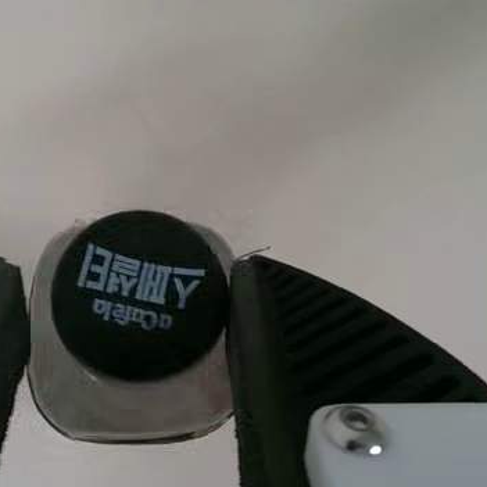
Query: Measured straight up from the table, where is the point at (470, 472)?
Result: 0.217 m
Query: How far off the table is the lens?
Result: 0.282 m
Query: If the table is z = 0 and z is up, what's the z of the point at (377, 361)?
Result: 0.194 m
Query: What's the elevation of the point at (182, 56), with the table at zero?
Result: 0.000 m
